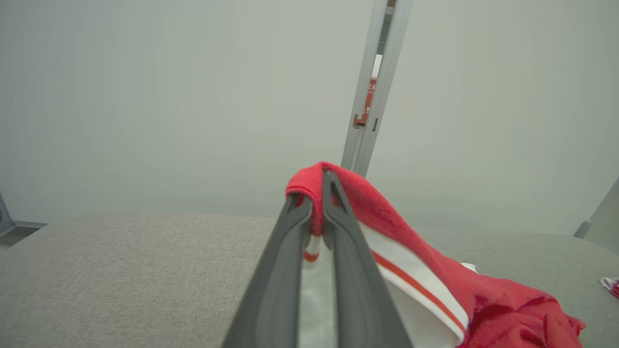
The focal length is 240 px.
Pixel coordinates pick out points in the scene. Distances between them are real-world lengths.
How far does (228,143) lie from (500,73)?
2.374ft

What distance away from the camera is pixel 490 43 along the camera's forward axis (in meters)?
0.553

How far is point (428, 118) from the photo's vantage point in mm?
623

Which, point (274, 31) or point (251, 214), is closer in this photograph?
point (274, 31)

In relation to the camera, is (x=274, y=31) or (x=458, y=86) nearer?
(x=274, y=31)

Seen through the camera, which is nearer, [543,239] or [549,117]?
[543,239]

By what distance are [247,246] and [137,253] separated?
134mm

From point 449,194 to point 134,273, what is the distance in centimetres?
78.9

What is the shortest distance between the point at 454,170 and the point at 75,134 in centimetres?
104.2

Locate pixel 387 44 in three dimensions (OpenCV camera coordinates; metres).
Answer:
(0.185, -0.286, 0.552)

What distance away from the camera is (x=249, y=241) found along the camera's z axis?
333 mm

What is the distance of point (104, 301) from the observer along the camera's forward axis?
224 mm

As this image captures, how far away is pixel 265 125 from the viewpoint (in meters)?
0.611

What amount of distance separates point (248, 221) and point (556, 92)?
2.823 ft

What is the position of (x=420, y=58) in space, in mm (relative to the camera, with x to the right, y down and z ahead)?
(269, -258, 561)

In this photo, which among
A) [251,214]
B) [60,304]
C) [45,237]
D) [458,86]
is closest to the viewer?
[60,304]

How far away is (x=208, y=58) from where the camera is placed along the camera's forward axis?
0.537 m

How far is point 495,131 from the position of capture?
25.63 inches

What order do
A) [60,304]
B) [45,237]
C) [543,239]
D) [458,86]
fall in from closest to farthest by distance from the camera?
[60,304] < [45,237] < [543,239] < [458,86]

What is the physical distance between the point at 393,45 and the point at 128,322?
660 millimetres

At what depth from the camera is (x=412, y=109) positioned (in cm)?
61.1

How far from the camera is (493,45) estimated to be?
556mm

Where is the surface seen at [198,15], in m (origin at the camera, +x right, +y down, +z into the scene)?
(-0.238, -0.326, 0.500)
